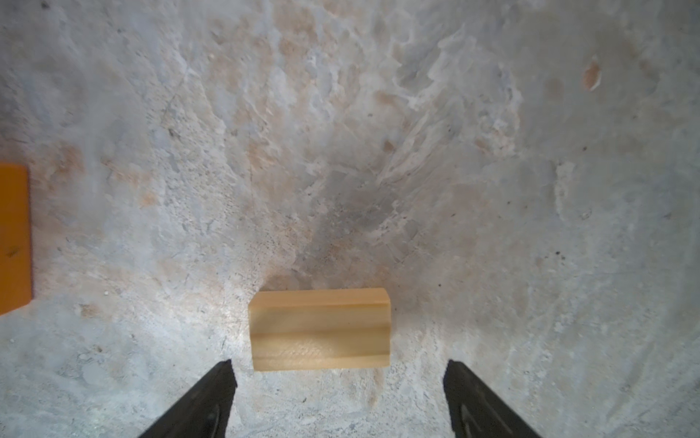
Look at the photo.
the spot at pixel (163, 383) → the tan block @ (320, 329) length:
0.090 m
the tan block @ (320, 329) z-depth:
0.103 m
the spot at pixel (552, 338) camera range:
0.124 m
dist the spot at pixel (85, 241) to the spot at pixel (623, 57):
0.238 m
the spot at pixel (443, 125)–the spot at pixel (552, 338) distance:
0.114 m
viewer distance to the spot at pixel (147, 346):
0.120 m
proximity winner the spot at pixel (443, 125) vs the spot at pixel (163, 383):
the spot at pixel (443, 125)
